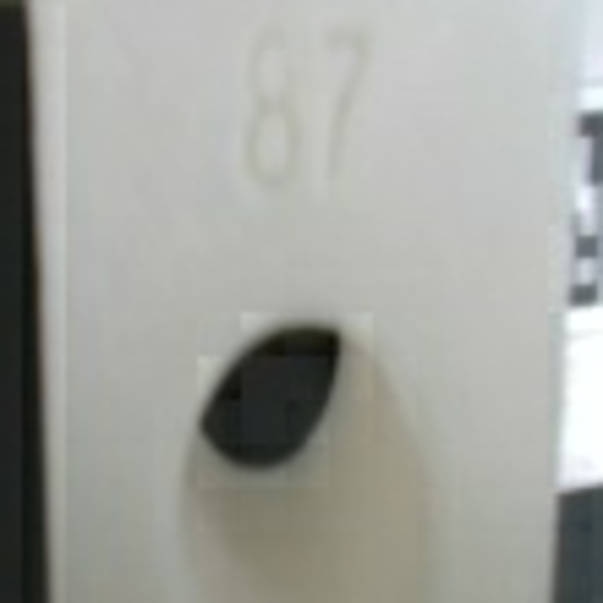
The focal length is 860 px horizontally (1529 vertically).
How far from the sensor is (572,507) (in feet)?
0.663

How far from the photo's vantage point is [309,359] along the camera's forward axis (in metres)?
0.188

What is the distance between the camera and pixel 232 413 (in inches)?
7.34

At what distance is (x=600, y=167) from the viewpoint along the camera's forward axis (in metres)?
0.166

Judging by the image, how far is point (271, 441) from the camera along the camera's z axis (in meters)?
0.188

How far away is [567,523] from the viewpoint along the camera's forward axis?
20.2 centimetres

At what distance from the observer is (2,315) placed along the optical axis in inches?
6.92

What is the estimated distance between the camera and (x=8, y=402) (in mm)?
178

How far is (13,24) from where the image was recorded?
0.170 metres
